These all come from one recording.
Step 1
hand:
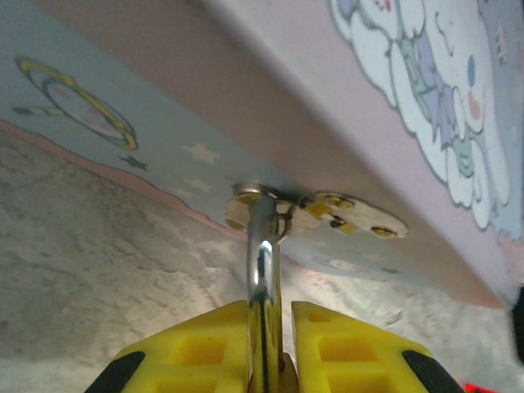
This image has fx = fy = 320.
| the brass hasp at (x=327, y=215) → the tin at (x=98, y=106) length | 2.0 in. |
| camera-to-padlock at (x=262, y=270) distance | 2.6 in. |
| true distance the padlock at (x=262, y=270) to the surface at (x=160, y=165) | 1.3 in. |
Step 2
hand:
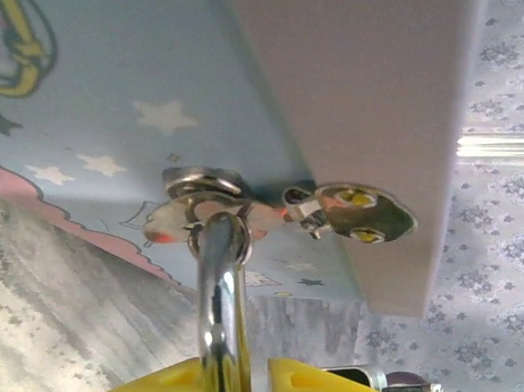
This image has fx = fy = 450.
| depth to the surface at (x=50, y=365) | 4.0 in. |
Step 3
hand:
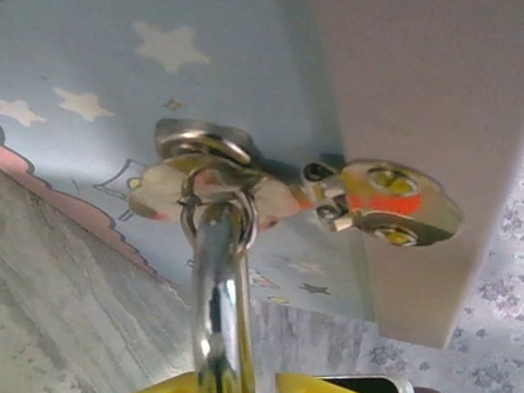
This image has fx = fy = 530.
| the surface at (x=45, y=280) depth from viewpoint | 3.9 in. |
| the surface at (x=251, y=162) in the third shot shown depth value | 2.5 in. |
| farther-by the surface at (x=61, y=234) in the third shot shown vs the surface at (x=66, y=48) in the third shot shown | 2.0 in. |
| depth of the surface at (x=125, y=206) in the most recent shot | 3.5 in. |
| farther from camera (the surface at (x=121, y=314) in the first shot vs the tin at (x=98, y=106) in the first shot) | The surface at (x=121, y=314) in the first shot. |
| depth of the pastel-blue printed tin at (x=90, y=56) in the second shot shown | 1.9 in. |
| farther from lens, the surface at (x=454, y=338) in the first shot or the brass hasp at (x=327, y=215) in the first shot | The surface at (x=454, y=338) in the first shot. |
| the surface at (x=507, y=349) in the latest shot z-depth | 27.1 in. |
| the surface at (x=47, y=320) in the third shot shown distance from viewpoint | 4.0 in. |
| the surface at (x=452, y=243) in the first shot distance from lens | 2.6 in. |
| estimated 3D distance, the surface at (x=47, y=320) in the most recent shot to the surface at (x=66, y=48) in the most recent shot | 2.7 in. |
